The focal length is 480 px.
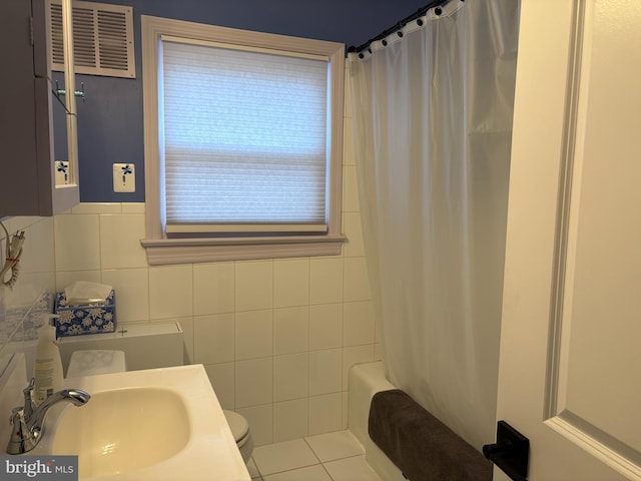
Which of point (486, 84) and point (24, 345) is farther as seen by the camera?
point (486, 84)

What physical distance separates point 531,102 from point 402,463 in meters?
1.69

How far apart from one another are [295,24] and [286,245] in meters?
1.10

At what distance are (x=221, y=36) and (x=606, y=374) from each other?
6.85 ft

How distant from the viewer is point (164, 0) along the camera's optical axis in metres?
2.12

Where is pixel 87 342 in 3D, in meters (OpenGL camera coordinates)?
(-0.95, -0.42, -1.95)

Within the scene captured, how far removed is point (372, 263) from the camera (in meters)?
2.45

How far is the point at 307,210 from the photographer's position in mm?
2490

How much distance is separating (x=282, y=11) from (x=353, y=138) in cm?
71

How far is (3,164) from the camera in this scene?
65cm

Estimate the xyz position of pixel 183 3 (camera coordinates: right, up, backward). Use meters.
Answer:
(-0.62, 1.07, -2.15)

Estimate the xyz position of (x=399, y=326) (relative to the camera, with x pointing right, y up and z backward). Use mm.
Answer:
(378, -412, -2287)

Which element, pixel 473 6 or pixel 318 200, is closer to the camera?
pixel 473 6

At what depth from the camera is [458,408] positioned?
1.92m

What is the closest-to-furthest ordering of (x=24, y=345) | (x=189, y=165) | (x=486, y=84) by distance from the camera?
(x=24, y=345) → (x=486, y=84) → (x=189, y=165)

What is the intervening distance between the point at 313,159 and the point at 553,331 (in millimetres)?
1822

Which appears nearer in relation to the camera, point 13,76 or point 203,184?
point 13,76

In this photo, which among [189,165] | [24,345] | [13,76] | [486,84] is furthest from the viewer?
[189,165]

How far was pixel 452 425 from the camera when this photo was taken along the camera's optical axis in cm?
197

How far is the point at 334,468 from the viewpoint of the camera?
7.70 feet

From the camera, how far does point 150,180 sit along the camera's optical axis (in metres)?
2.17

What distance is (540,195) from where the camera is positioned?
818 millimetres

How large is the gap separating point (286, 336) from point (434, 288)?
2.90 ft
